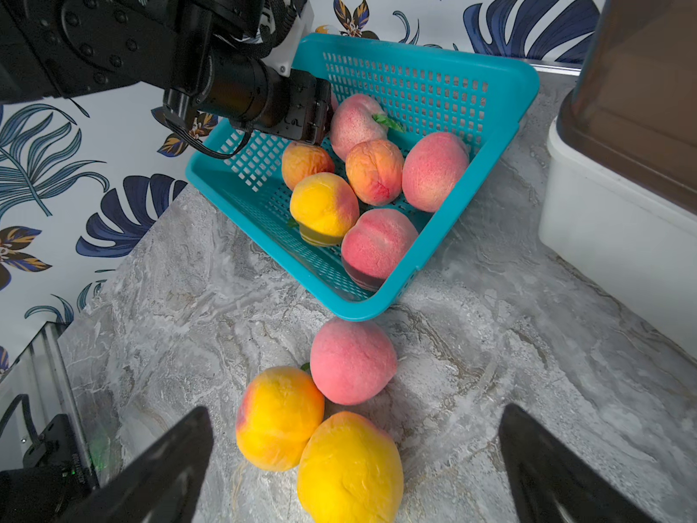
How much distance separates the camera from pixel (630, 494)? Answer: 199 millimeters
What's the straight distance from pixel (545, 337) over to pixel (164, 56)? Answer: 375 millimeters
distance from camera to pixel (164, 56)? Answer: 222 millimeters
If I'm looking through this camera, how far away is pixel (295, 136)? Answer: 339 millimeters
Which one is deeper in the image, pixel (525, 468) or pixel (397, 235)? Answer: pixel (397, 235)
